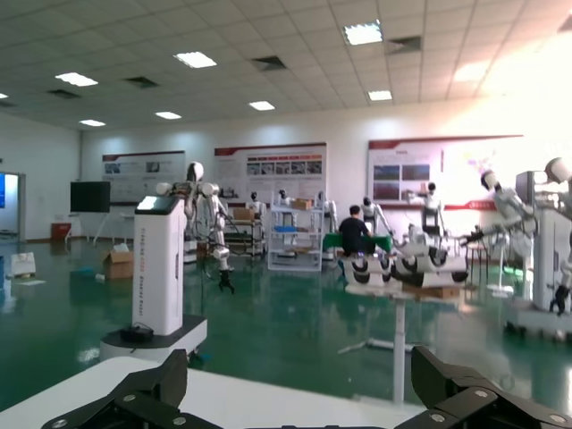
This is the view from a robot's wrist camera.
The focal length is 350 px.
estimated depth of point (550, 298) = 264.1 centimetres.
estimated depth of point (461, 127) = 618.9 centimetres.
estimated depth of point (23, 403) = 74.0 centimetres.
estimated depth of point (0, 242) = 632.9 centimetres.
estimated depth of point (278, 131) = 713.9 centimetres.
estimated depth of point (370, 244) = 488.0 centimetres.
